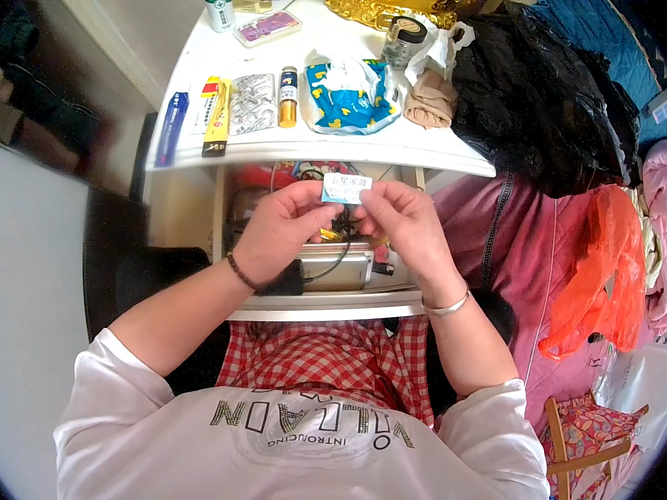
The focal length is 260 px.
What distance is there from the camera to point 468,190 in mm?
433

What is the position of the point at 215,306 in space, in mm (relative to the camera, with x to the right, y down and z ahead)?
(-115, 56, 230)

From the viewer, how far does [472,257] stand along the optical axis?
425 mm

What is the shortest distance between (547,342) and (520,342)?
0.127 metres

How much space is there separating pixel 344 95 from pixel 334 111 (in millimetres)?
31

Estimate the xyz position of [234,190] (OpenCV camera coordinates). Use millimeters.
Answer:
(-161, -98, 391)

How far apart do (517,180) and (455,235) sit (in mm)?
171

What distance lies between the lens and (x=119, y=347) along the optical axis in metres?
0.188

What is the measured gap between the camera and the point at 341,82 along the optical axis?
0.233m

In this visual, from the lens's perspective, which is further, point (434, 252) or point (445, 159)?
point (445, 159)

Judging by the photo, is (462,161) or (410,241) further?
(462,161)

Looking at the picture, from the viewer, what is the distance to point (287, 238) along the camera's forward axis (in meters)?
0.233

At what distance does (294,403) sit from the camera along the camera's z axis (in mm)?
228

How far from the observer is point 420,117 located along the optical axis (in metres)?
0.270

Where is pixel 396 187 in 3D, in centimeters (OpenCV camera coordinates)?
(6.7, -6.6, 26.1)

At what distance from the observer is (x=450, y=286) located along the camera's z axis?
0.248 meters

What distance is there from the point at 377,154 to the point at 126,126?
844 millimetres

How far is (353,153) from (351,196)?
2.05 inches

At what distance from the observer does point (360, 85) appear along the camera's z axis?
0.779 ft

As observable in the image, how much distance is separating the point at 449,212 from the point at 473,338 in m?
0.306
